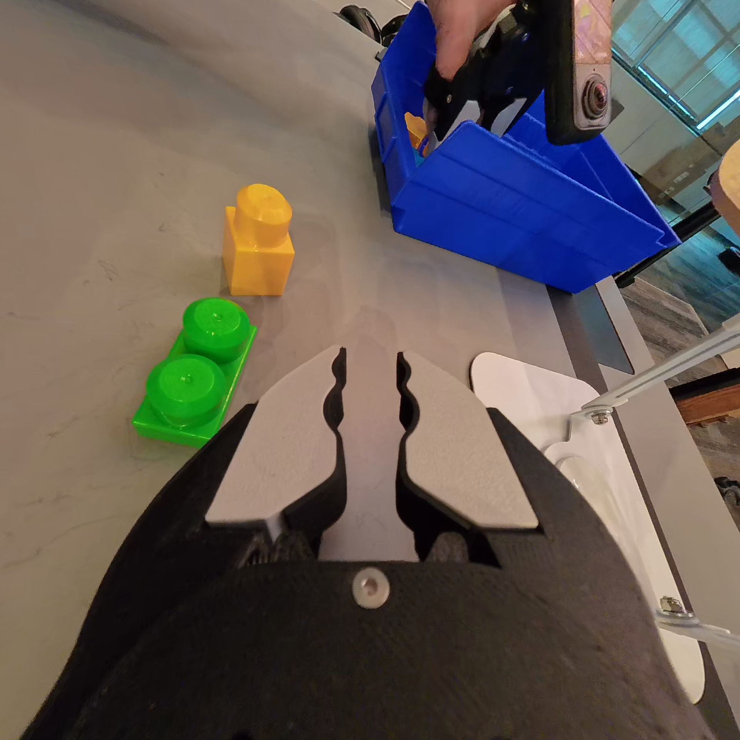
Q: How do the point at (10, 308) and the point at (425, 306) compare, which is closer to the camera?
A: The point at (10, 308).
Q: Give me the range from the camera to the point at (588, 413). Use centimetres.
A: 26.0 centimeters.
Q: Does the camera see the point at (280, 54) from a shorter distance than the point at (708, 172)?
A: Yes.
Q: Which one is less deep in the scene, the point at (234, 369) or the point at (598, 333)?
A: The point at (234, 369).
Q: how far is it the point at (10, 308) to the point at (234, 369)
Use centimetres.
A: 10.0 centimeters.
